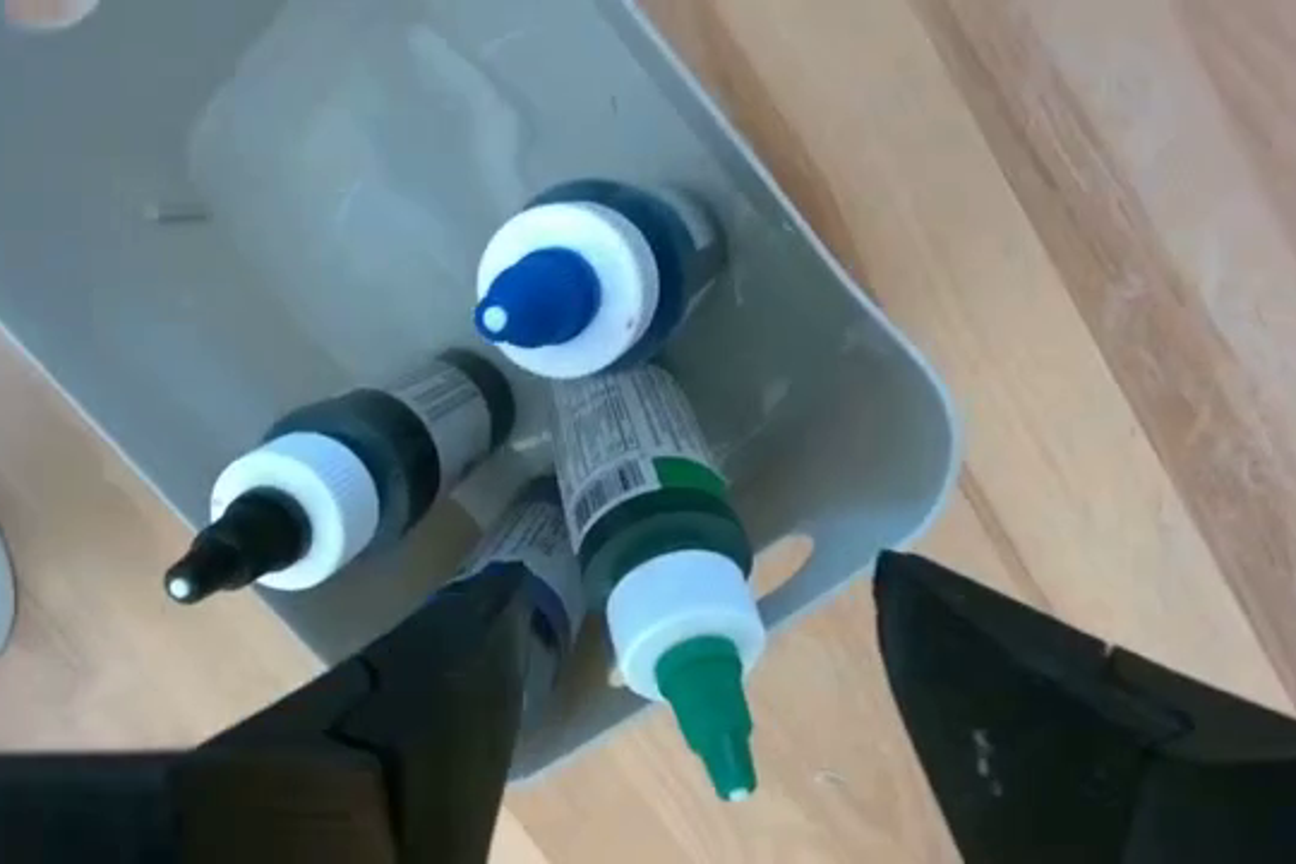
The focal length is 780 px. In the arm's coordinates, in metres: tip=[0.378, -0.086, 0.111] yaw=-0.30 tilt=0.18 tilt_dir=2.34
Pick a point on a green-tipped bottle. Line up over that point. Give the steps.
Green-tipped bottle: at (666, 565)
Spot straight below the gripper: (707, 523)
Offset right in the image ≈ -0.005 m
Offset up in the image ≈ -0.005 m
Image right, in the arm's axes = (cos(yaw), sin(yaw)) = (cos(-0.30), sin(-0.30)) = (0.955, -0.296)
Image up, in the arm's axes = (-sin(yaw), cos(yaw)) = (0.296, 0.955)
Move = offset right * image right + offset up * image up = -0.005 * (0.955, -0.296) + (-0.005) * (0.296, 0.955) = (-0.006, -0.003) m
New position = tip + move = (0.378, -0.086) + (-0.006, -0.003) = (0.372, -0.089) m
Distance to move = sqrt((-0.006)^2 + (-0.003)^2) = 0.007 m
Lined up to begin with (within 0.02 m)? 0.007 < 0.02, so yes
